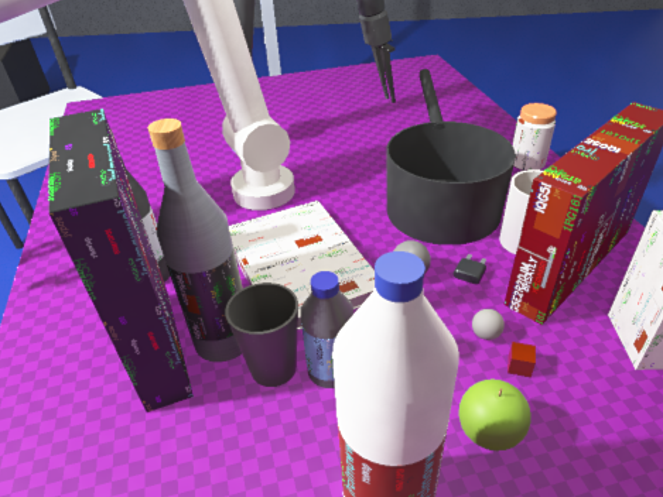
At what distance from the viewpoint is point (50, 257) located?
0.848m

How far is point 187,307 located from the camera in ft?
2.000

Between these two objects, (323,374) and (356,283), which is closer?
(323,374)

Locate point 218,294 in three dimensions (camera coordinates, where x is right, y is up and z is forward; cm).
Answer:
(-12.7, -5.2, 59.7)

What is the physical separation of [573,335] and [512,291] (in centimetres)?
9.4

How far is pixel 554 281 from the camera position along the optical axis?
24.97 inches

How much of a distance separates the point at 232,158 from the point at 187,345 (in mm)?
491

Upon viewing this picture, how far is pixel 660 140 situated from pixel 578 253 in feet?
0.690

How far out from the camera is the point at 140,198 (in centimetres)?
70.7

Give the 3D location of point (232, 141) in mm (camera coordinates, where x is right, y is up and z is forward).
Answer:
(-161, 174, 876)

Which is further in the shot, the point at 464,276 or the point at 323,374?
the point at 464,276

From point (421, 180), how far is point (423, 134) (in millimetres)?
178

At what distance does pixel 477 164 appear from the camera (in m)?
0.922

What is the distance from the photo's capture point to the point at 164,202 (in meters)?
0.543

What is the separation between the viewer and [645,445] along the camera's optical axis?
1.780ft

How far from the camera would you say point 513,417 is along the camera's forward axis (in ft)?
1.673
